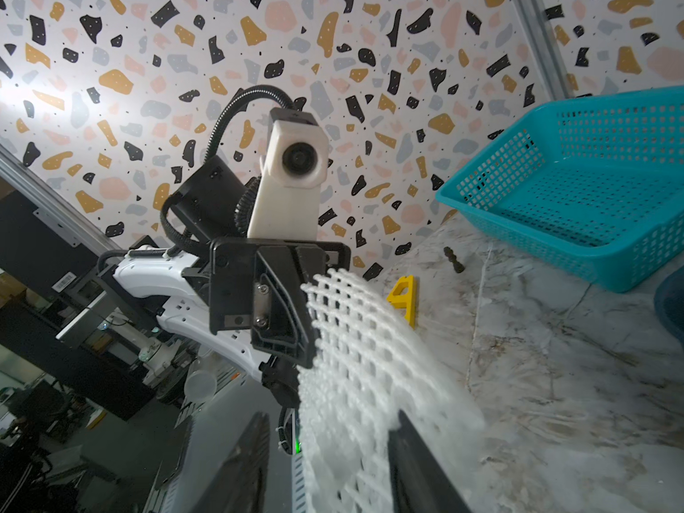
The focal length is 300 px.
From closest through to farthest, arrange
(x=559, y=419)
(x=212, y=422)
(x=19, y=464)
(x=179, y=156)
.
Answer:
(x=559, y=419), (x=179, y=156), (x=212, y=422), (x=19, y=464)

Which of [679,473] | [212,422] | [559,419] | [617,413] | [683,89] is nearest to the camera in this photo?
[679,473]

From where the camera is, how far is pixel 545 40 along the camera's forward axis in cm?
65.8

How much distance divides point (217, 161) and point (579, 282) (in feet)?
1.527

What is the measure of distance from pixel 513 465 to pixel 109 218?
84.2 cm

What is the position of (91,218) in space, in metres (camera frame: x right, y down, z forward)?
(-0.573, -0.081, 0.656)

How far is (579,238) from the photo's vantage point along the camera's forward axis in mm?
460

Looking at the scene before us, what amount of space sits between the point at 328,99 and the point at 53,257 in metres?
0.776

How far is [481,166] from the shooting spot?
0.603 metres

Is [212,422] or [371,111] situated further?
[212,422]

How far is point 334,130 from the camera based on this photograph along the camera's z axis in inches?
27.03

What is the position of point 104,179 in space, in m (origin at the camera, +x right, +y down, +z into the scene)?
(-0.528, -0.160, 0.638)

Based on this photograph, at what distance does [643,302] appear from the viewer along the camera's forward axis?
35.4 centimetres

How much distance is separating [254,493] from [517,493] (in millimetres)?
344

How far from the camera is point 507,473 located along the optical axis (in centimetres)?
32.1

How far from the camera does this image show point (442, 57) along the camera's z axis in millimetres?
664

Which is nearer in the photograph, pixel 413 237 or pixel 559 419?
pixel 559 419

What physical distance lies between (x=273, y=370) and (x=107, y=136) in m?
0.586

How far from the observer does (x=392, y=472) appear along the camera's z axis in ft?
0.278

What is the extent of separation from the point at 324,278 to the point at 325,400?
57mm

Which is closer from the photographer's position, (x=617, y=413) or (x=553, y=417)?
(x=617, y=413)

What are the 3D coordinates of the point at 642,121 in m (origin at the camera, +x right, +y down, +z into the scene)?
(0.424, -0.179, 0.444)

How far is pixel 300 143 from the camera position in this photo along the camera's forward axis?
0.555 feet
